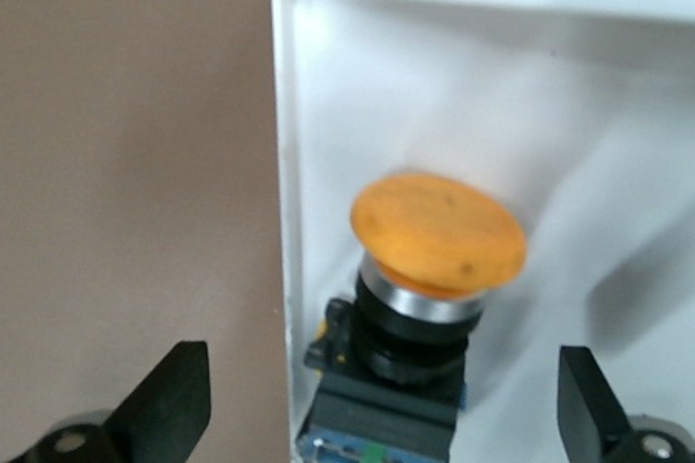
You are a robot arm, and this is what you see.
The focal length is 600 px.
My hand camera: how far up or down to the button located at (437, 233) from my aim?
=> 4.6 cm up.
Quick one: lateral offset from the jaws to the button located at (437, 233)?
=> 1.2 cm to the right.
What depth would a depth sensor at the camera report for the button located at (437, 233)?
=> 12.2 cm.
